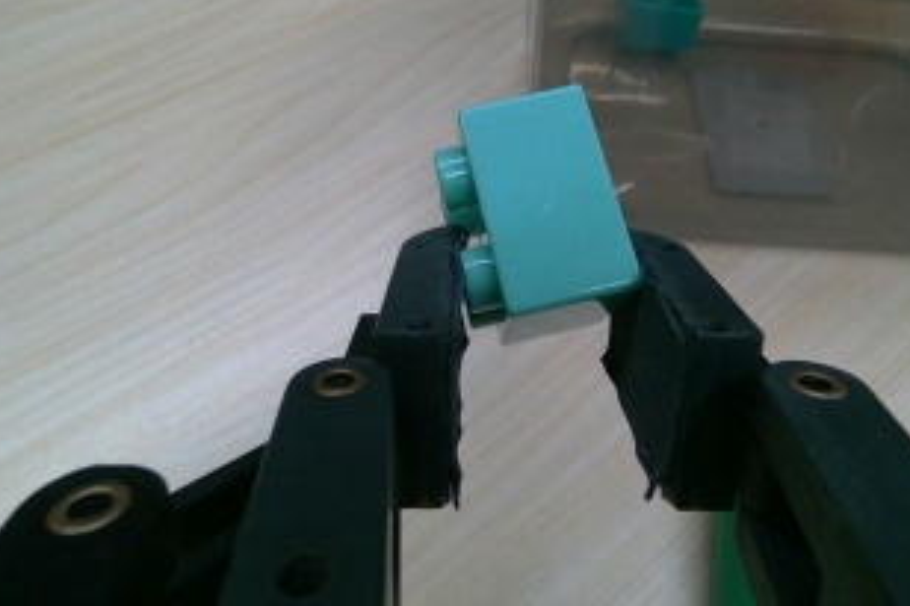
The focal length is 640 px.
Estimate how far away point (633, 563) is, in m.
0.18
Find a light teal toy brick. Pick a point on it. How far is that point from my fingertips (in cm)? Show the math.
Where the fingertips would meet: at (539, 294), depth ≈ 11.4 cm
Light teal toy brick: at (545, 217), depth ≈ 9.1 cm
Ahead = object depth − fingertip depth = 9.1 − 11.4 = -2.3 cm
Right of the fingertips ≈ -0.1 cm
Down from the fingertips ≈ -1.2 cm
Straight-line distance = √(ahead² + right² + down²) = √((-2.3)² + (-0.1)² + (-1.2)²) = 2.6 cm
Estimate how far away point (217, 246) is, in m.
0.23
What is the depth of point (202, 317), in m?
0.21
